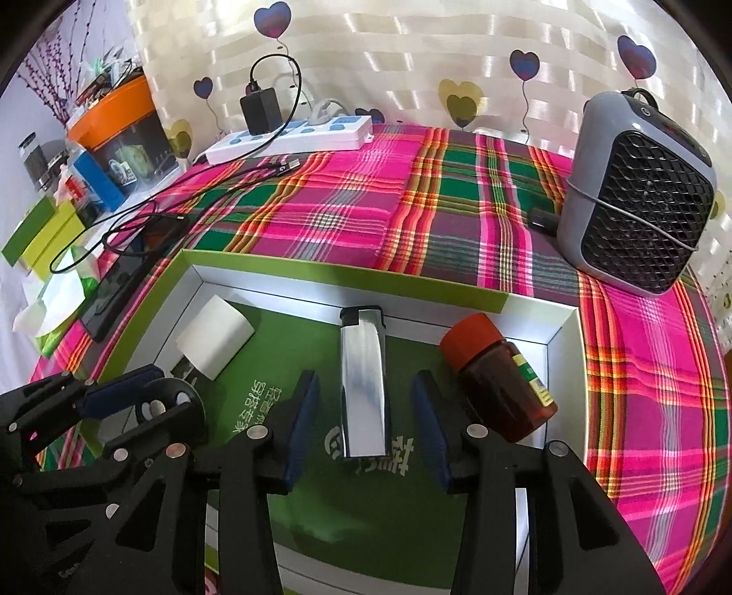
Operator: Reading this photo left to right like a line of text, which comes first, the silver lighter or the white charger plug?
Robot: the white charger plug
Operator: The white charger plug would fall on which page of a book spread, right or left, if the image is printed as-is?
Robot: left
